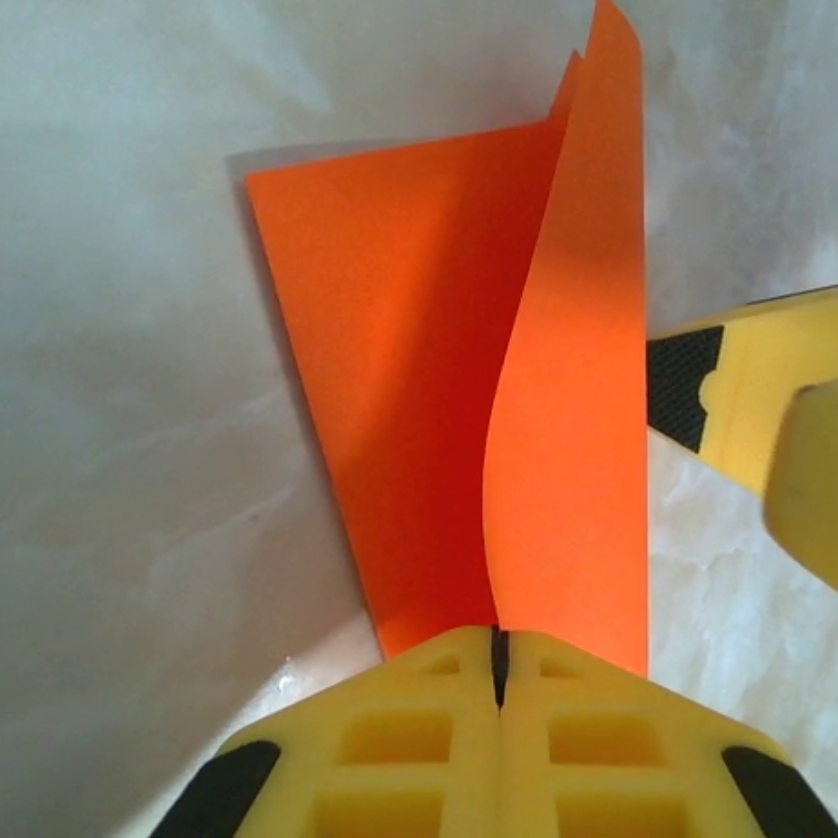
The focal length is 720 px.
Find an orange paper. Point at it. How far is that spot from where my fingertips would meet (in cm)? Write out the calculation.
Where the fingertips would meet: pixel (502, 669), depth ≈ 9.4 cm
Orange paper: pixel (461, 276), depth ≈ 10.7 cm
Ahead = object depth - fingertip depth = 10.7 - 9.4 = 1.3 cm
Right of the fingertips ≈ -0.6 cm
Down from the fingertips ≈ -5.4 cm
Total distance = √(ahead² + right² + down²) = √(1.3² + (-0.6)² + (-5.4)²) = 5.6 cm
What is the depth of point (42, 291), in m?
0.07
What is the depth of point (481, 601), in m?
0.11
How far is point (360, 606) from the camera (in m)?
0.10
